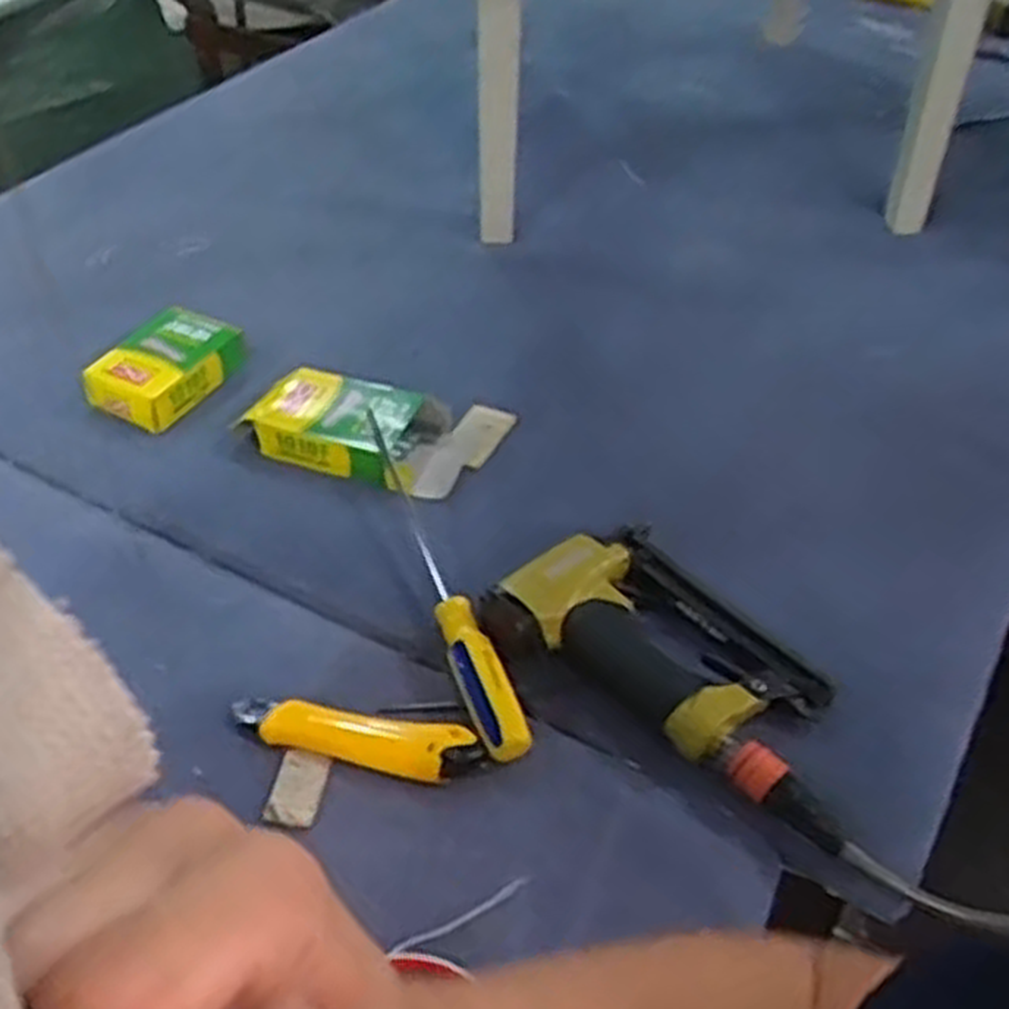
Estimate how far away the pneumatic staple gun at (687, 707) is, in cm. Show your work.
Edge pixels: (477, 620), (845, 842)
Actual span parallel to the image plane ≈ 26.8 cm
Span in pixels = sqrt((845 - 477)^2 + (842 - 620)^2) = 430 px
Focal length ≈ 1080 px
Depth = focal length * actual span / span in pixels = 1080 * 26.8 / 430 = 67.3 cm
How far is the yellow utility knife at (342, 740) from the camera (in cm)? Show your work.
Edge pixels: (232, 717), (484, 755)
Actual span parallel to the image plane ≈ 15.6 cm
Span in pixels = sqrt((484 - 232)^2 + (755 - 717)^2) = 255 px
Depth = focal length * actual span / span in pixels = 1080 * 15.6 / 255 = 66.1 cm
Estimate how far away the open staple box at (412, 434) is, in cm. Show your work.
Edge pixels: (249, 407), (486, 461)
Actual span parallel to the image plane ≈ 18.9 cm
Span in pixels = sqrt((486 - 249)^2 + (461 - 407)^2) = 243 px
Depth = focal length * actual span / span in pixels = 1080 * 18.9 / 243 = 84.0 cm
